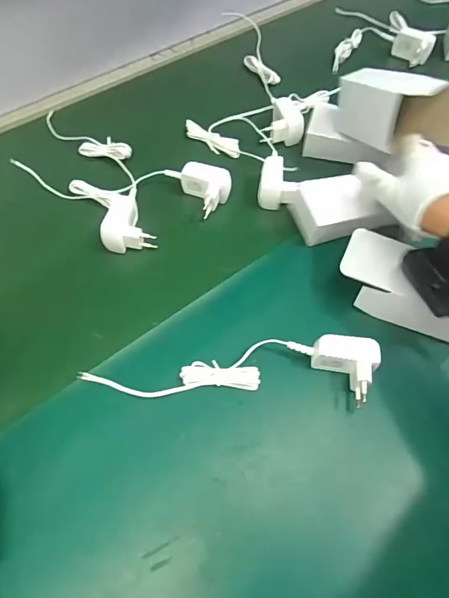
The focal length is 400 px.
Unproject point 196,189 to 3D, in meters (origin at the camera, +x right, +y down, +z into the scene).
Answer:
(-0.036, -0.139, 0.507)

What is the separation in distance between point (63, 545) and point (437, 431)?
1.140 ft

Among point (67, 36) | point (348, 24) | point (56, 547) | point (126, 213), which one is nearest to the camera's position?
point (56, 547)

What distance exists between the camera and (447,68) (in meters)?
0.69

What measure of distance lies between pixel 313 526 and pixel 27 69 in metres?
0.65

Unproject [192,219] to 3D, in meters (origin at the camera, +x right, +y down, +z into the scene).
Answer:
(-0.040, -0.098, 0.493)

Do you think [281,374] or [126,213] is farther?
[126,213]

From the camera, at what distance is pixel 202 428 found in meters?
0.37

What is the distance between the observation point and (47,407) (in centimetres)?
36.9

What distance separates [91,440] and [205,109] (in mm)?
686

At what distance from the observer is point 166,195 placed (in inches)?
19.67

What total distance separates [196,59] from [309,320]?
60.4cm

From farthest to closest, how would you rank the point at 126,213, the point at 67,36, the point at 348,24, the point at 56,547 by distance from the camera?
the point at 348,24 > the point at 67,36 > the point at 126,213 > the point at 56,547

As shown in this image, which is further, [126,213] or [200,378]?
[126,213]

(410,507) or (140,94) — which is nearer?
(410,507)

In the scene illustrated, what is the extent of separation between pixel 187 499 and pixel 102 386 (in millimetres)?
129

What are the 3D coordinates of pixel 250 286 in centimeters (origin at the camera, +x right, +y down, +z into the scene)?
(2.9, -1.4, 44.1)

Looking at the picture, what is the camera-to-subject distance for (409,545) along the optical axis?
0.33m

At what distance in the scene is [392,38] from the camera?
0.69 m

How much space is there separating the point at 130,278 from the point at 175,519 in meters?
0.26

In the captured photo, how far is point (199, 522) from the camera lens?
340mm

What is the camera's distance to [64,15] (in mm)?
546

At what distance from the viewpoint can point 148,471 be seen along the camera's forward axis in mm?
359
